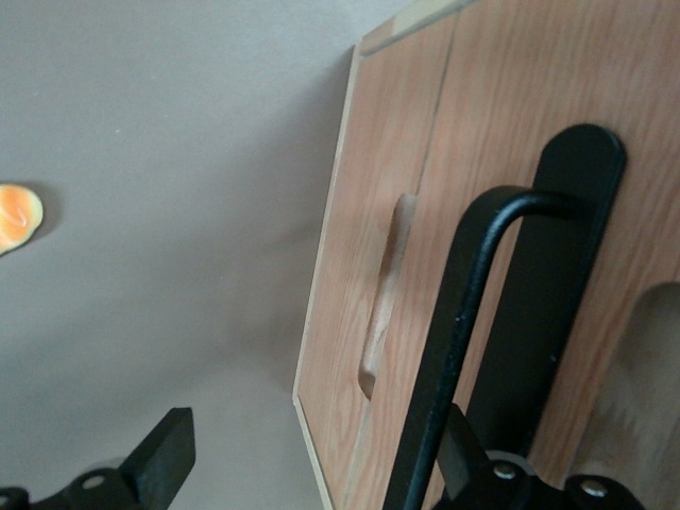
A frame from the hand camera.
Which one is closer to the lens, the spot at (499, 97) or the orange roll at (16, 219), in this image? The spot at (499, 97).
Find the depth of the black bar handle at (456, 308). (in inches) 5 inches.
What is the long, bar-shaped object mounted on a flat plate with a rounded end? It is a handle attached to a wooden surface.
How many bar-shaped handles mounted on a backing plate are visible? One.
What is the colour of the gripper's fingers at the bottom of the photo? Black.
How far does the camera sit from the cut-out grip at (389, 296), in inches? 9 inches.
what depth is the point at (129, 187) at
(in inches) 12 inches.
